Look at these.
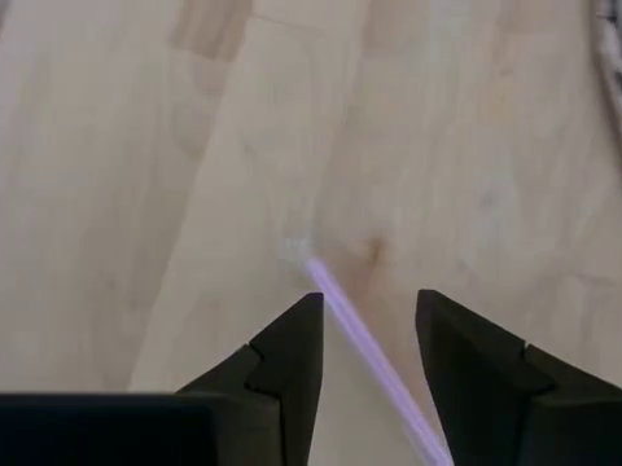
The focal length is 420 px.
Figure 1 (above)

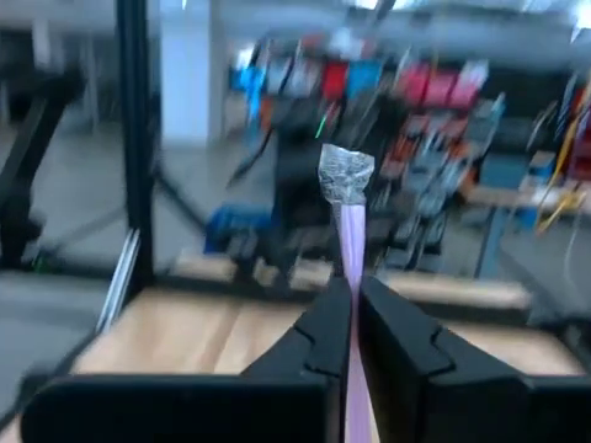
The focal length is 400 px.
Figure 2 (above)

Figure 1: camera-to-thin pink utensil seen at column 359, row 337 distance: 15 cm
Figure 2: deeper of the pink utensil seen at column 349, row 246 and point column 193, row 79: point column 193, row 79
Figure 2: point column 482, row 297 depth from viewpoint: 75 cm
